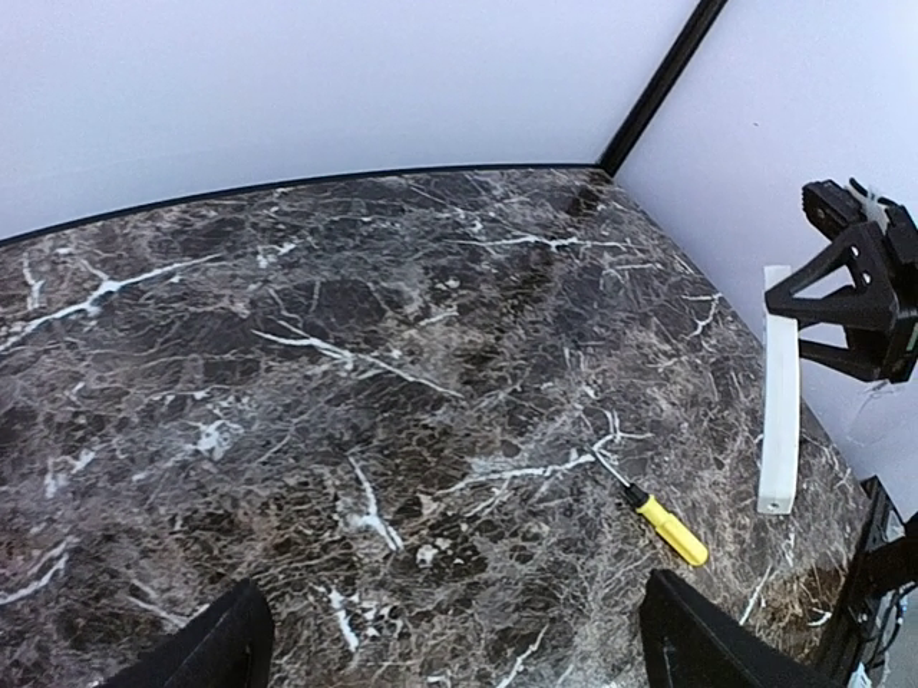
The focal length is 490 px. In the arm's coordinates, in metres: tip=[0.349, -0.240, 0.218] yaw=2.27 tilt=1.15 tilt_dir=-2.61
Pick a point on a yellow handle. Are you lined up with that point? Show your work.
Yellow handle: at (670, 529)
Where the gripper would land if lowered vertically: (329, 656)
Offset right in the image ≈ 0.263 m
Offset up in the image ≈ 0.098 m
Image right, in the arm's axes = (cos(yaw), sin(yaw)) = (cos(2.27), sin(2.27)) = (-0.644, 0.765)
Image up, in the arm's axes = (-sin(yaw), cos(yaw)) = (-0.765, -0.644)
Move = offset right * image right + offset up * image up = 0.263 * (-0.644, 0.765) + 0.098 * (-0.765, -0.644) = (-0.244, 0.138) m
Target = tip + move = (0.349, -0.240) + (-0.244, 0.138) = (0.105, -0.102) m
Distance to move = sqrt((-0.244)^2 + 0.138^2) = 0.280 m
Lined up (within 0.02 m)? 0.280 >= 0.02, so no
